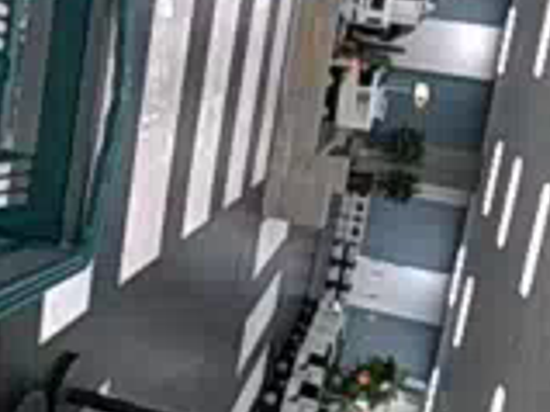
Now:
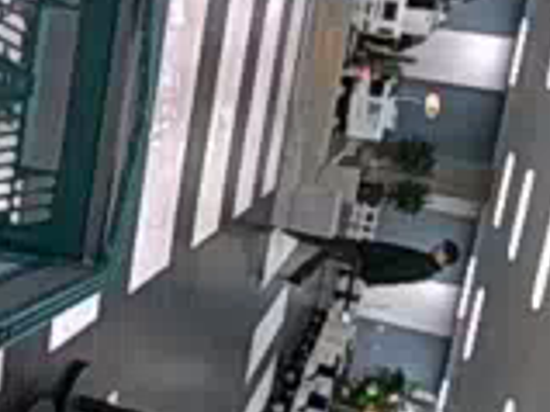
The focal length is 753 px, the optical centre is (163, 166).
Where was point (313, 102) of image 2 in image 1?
[302, 92]
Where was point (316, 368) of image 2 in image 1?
[307, 358]
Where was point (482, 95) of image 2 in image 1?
[470, 83]
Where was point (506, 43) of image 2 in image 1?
[494, 31]
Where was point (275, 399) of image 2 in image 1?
[267, 389]
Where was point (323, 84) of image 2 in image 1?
[312, 74]
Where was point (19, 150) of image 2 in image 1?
out of view
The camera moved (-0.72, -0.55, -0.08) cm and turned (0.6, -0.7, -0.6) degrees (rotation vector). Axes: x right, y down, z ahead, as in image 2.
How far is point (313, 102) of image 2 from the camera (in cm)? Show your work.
Same point in image 1: (302, 92)
Lens distortion: small
Without the rotation = (302, 92) rotated by (-0.6, 0.7, 0.6) degrees = (312, 101)
Shift in x = 312 − 313 = -1 px, too small to triangulate
Depth by eye ≈ 685.5 cm
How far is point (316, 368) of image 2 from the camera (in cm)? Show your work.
Same point in image 1: (307, 358)
Lens distortion: small
Without the rotation = (307, 358) rotated by (-0.6, 0.7, 0.6) degrees = (315, 368)
Shift in x = 315 − 316 = -1 px, too small to triangulate
Depth by eye ≈ 996.3 cm
